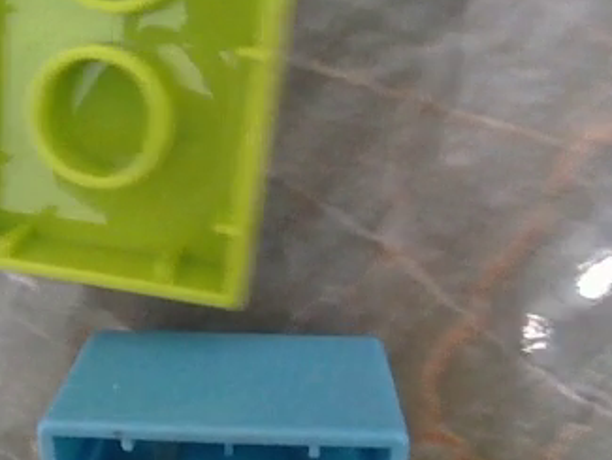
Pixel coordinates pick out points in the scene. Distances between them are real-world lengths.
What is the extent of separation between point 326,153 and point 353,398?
0.027 m

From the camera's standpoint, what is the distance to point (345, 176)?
8.2 centimetres

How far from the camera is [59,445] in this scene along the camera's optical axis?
0.212 feet

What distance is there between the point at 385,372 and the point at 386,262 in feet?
0.050

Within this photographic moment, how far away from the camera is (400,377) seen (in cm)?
8.9

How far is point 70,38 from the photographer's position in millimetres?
70

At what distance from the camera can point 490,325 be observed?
0.087 metres

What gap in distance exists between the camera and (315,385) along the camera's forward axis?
71 millimetres

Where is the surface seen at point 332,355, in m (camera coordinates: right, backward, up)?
(0.003, -0.077, -0.013)

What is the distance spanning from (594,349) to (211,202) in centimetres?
4.8

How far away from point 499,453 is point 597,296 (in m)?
0.023

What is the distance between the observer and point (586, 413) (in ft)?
0.294

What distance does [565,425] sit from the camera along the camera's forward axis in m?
0.090

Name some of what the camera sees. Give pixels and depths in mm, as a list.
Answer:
- blue brick (217,410): 66 mm
- table (611,72): 79 mm

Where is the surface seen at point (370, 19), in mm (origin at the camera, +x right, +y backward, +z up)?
(6, -78, 21)
